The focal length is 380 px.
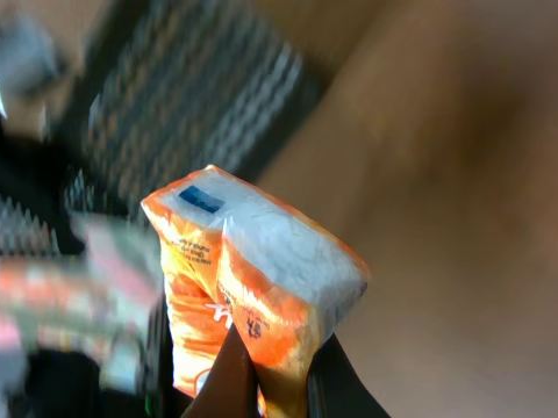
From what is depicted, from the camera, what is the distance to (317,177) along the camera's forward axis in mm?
453

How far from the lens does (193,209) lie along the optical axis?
0.088 metres

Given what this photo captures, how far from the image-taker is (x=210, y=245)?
3.32 inches

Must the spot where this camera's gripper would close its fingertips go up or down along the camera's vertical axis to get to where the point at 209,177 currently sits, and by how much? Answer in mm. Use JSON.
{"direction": "up", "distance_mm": 43}

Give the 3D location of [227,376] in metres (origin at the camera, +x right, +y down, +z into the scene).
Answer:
(-0.009, 0.029, 0.066)

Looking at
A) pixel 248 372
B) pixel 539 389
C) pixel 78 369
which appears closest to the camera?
pixel 248 372

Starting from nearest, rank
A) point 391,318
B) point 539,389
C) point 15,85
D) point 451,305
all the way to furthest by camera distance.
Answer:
point 539,389 < point 15,85 < point 451,305 < point 391,318

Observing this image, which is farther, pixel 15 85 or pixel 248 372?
pixel 15 85

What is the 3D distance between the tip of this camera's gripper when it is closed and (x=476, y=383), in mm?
169

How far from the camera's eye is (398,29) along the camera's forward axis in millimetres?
467

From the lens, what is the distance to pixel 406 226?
0.303 metres

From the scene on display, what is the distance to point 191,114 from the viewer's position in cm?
49.9

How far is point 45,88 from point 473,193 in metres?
0.286

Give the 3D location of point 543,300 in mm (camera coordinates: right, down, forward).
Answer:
(140, 48, 201)

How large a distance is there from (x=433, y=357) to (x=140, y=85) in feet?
1.430

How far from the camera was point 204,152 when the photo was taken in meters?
0.530

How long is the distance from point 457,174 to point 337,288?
0.251m

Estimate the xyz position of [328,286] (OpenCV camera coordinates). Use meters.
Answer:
(0.009, 0.015, 0.072)

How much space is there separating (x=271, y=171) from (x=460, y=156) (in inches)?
12.46

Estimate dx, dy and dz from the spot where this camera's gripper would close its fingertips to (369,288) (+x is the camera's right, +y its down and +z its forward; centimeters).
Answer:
(7.4, 2.9, 20.8)

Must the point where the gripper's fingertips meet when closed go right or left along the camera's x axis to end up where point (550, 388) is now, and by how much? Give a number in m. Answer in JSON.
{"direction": "right", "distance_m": 0.131}

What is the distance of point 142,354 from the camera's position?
547mm

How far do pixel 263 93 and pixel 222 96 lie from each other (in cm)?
5.6

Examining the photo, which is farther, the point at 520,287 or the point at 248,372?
the point at 520,287

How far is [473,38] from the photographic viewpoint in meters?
0.345

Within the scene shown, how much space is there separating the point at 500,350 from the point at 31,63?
1.003 feet
